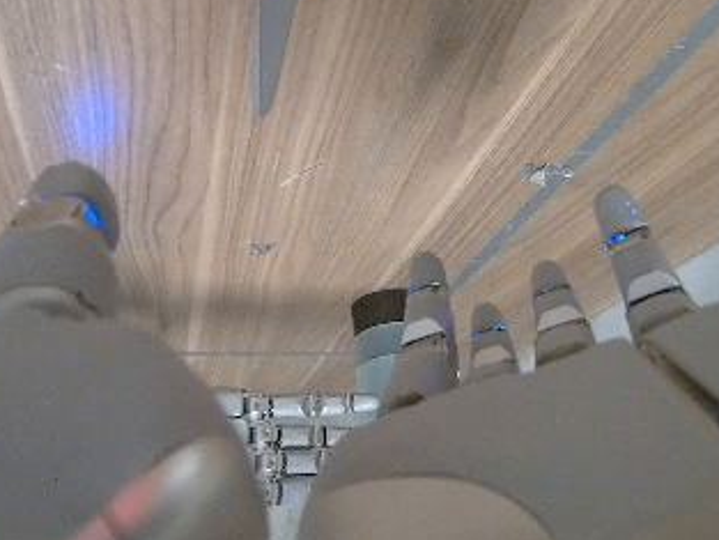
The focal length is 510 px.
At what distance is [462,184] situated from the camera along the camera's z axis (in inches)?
15.65

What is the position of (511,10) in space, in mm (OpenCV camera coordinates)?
(82, -128, 262)

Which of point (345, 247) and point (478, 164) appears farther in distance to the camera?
point (345, 247)

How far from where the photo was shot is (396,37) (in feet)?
0.897

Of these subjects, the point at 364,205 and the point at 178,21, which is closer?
the point at 178,21

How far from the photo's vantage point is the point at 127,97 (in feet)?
0.976

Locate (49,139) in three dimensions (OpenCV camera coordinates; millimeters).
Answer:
(-184, -73, 321)

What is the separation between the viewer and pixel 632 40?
11.24 inches

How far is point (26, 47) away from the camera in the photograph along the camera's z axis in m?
0.264

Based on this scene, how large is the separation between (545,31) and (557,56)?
0.069 ft

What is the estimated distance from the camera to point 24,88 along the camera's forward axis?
0.942ft

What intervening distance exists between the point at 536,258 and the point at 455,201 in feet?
0.525

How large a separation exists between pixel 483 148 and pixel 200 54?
0.195 metres

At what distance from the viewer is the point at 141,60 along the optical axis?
27.5 centimetres

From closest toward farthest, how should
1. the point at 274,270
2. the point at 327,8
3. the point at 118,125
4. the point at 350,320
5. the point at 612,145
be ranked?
1. the point at 327,8
2. the point at 118,125
3. the point at 612,145
4. the point at 274,270
5. the point at 350,320

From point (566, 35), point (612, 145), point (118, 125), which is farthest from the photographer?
point (612, 145)

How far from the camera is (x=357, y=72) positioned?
0.291 meters

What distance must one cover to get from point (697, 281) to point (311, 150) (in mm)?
495

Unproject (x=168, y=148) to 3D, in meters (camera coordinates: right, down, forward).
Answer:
(-0.120, -0.072, 0.335)

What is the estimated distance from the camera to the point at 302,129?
0.329m

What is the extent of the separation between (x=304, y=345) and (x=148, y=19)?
47.4 cm

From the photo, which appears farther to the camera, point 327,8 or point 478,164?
point 478,164

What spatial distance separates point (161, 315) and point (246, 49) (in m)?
0.353
